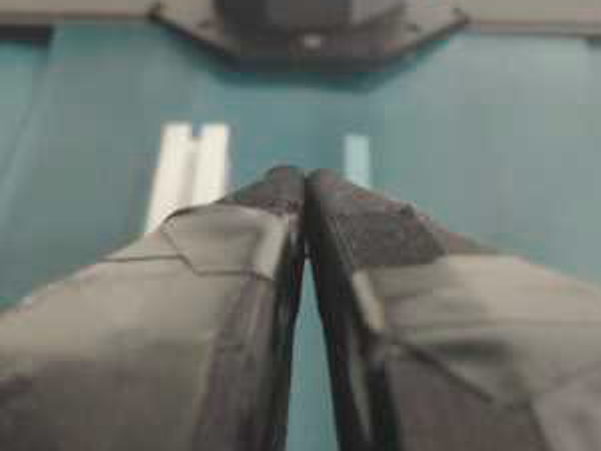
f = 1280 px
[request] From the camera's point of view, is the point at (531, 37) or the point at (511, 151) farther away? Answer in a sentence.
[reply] It would be the point at (531, 37).
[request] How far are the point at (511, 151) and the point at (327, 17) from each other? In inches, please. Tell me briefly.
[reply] approx 6.4 in
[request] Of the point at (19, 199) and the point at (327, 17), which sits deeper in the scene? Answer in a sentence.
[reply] The point at (327, 17), it's more distant.
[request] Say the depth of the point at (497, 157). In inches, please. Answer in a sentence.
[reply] The camera is 28.1 in from the point at (497, 157).
